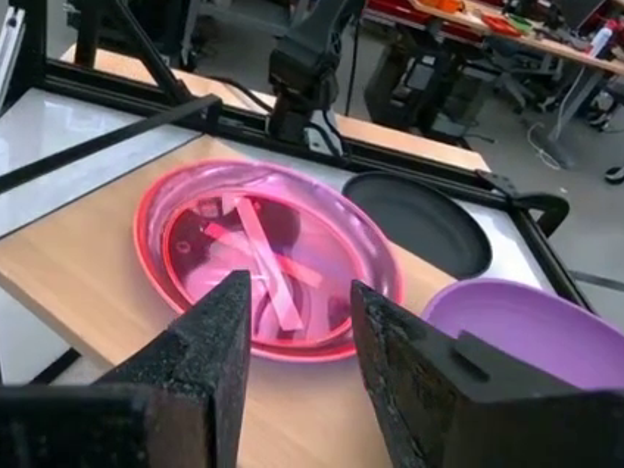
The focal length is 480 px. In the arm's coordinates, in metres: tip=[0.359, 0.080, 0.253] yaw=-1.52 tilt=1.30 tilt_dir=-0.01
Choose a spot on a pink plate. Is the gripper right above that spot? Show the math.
Pink plate: pixel (268, 262)
Going straight down, the gripper lands: below the picture
Error right in the picture ≈ 0.022 m
Error up in the picture ≈ 0.120 m
Picture right, in the arm's axes = (cos(yaw), sin(yaw)) = (cos(-1.52), sin(-1.52)) = (0.051, -0.999)
Picture up, in the arm's axes = (-sin(yaw), cos(yaw)) = (0.999, 0.051)
Move = error right × picture right + error up × picture up = 0.022 × (0.051, -0.999) + 0.120 × (0.999, 0.051) = (0.121, -0.016) m
Target = tip + move = (0.359, 0.080) + (0.121, -0.016) = (0.480, 0.064) m
Distance to move = √(0.121² + (-0.016)²) = 0.122 m
Lined up (within 0.02 m)? 0.122 ≥ 0.02, so no
